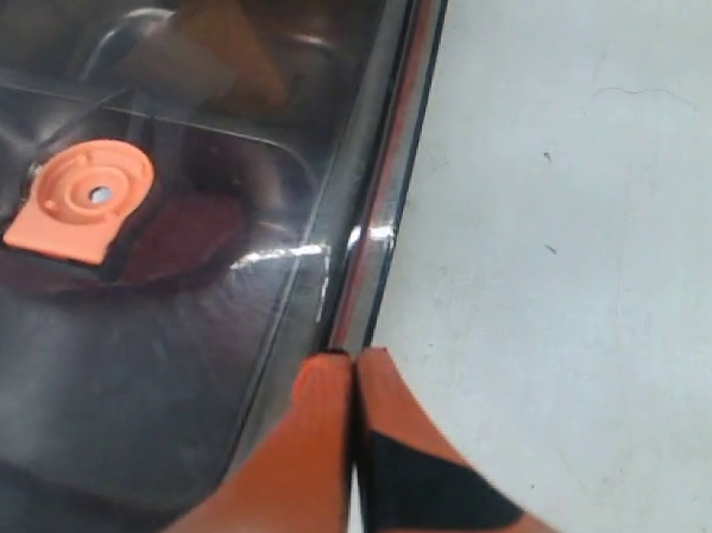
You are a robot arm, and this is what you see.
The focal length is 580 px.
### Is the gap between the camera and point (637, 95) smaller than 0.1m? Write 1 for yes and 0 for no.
0

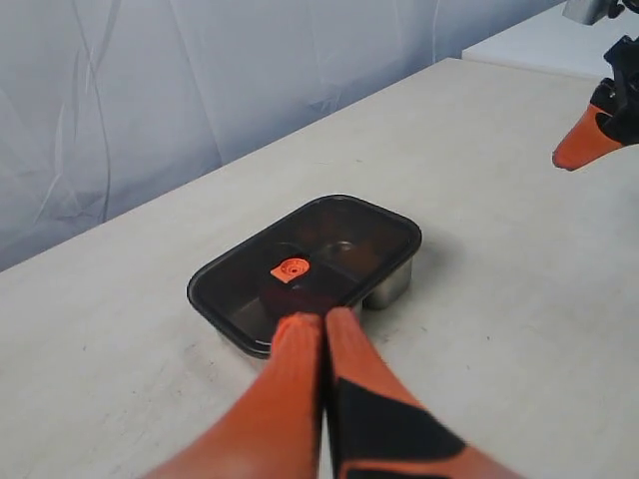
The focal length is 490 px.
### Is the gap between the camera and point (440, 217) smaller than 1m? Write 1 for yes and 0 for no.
1

